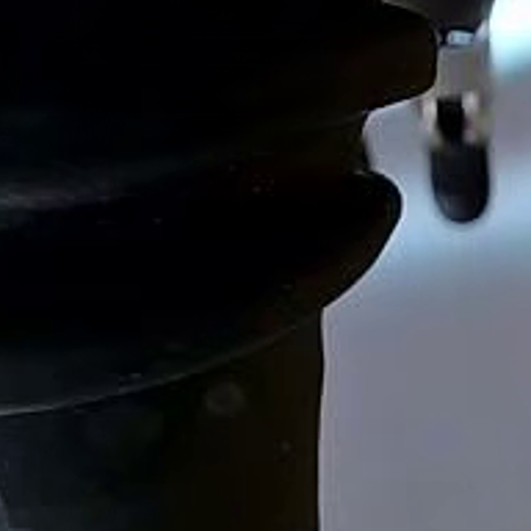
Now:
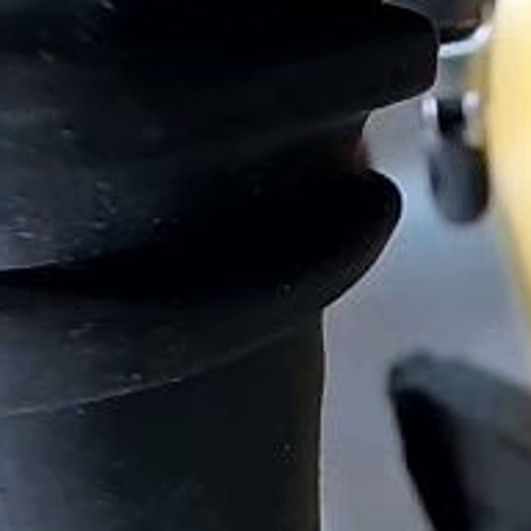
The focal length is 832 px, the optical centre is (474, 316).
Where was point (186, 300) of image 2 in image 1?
on the gripper
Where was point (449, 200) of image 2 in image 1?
on the gripper
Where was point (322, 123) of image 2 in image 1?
on the gripper
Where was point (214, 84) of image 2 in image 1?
on the gripper
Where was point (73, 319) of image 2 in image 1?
on the gripper
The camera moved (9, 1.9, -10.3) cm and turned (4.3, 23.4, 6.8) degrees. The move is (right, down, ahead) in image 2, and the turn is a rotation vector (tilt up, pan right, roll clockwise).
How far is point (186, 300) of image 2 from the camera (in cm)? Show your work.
Same point in image 1: it moves with the camera, so can't triangulate
Estimated depth ≈ 6.2 cm
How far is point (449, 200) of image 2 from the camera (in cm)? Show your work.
Same point in image 1: it moves with the camera, so can't triangulate
Estimated depth ≈ 19.0 cm
